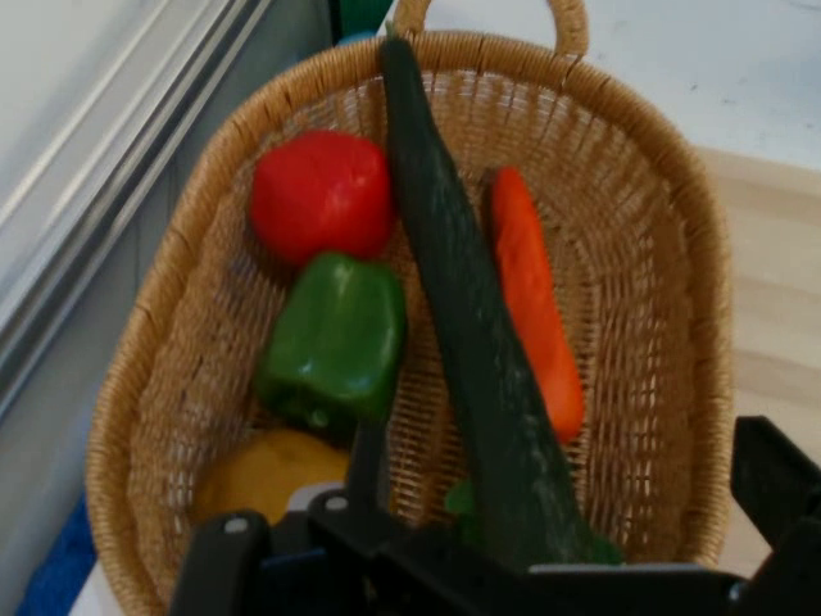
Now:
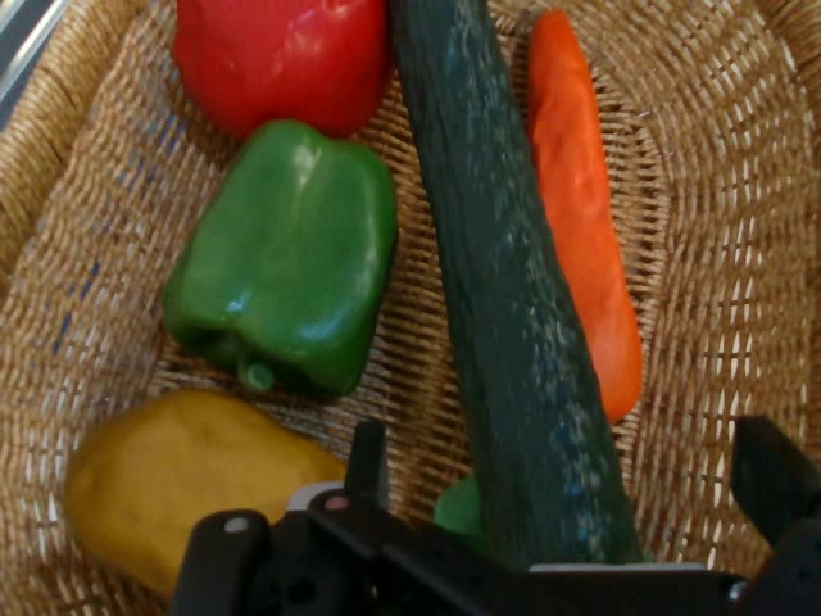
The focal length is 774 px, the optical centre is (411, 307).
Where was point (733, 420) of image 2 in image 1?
[654, 436]
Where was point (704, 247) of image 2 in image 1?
[627, 319]
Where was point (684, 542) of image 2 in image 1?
[628, 524]
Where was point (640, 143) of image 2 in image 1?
[576, 251]
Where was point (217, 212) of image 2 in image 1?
[287, 312]
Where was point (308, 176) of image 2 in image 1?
[345, 285]
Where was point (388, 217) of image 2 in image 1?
[400, 308]
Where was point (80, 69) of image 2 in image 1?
[193, 229]
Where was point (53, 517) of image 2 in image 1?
[178, 530]
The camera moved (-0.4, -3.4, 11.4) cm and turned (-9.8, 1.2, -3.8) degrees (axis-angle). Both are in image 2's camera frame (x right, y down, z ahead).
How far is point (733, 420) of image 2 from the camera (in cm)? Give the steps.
Match in image 1: (654, 436)
Lens distortion: small
Without the rotation = (654, 436) rotated by (9.8, -1.2, 3.8) degrees = (628, 317)
Parallax in x = 628 - 733 = -105 px
Pixels from centre = 628 - 411 = 217 px
Depth = (focal length * move right - pixels from centre * move ahead) / parallax = (774 * (-0.4) - 217 * 11.4) / (-105) = (-309.6 - 2473.8) / (-105) = -2783.4 / (-105) = 26.5 cm
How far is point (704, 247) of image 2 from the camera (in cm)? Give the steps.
Match in image 1: (627, 319)
Lens distortion: small
Without the rotation = (627, 319) rotated by (9.8, -1.2, 3.8) degrees = (615, 200)
Parallax in x = 615 - 704 = -89 px
Pixels from centre = 615 - 411 = 204 px
Depth = (focal length * move right - pixels from centre * move ahead) / parallax = (774 * (-0.4) - 204 * 11.4) / (-89) = (-309.6 - 2325.6) / (-89) = -2635.2 / (-89) = 29.6 cm
